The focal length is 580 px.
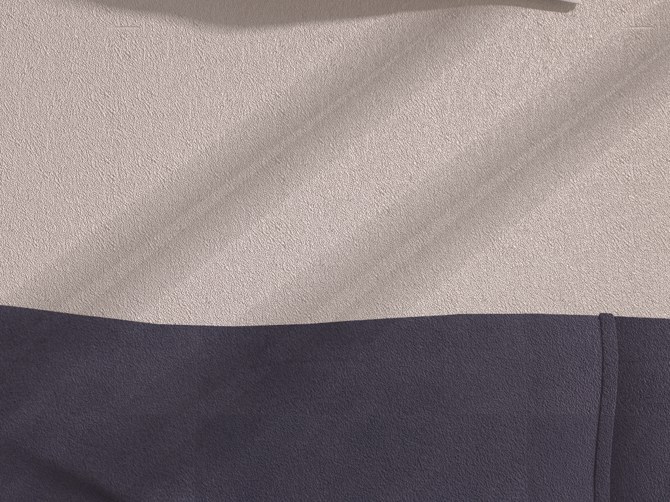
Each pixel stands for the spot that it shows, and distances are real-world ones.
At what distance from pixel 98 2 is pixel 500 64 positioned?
2.07ft

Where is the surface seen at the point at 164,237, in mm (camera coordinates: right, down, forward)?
(-265, -21, 902)

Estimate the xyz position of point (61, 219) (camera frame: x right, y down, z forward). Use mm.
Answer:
(-425, -48, 902)

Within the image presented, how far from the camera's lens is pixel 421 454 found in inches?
34.5

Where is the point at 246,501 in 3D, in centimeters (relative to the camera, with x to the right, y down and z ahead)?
(-13, 38, 87)

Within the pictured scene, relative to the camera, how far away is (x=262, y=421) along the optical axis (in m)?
0.88

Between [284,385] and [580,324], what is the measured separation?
46 cm

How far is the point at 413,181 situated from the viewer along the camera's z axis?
2.96ft

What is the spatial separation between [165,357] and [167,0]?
55cm

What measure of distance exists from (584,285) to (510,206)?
169mm

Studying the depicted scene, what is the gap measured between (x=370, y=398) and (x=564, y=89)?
0.56 meters

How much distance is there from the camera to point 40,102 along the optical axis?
902 mm

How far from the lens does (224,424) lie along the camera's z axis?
2.88 feet

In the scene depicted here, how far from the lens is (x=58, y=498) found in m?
0.87

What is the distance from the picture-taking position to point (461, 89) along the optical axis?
90 centimetres

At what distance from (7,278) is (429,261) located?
0.66 m

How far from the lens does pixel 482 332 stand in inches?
35.1

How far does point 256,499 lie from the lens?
34.2 inches
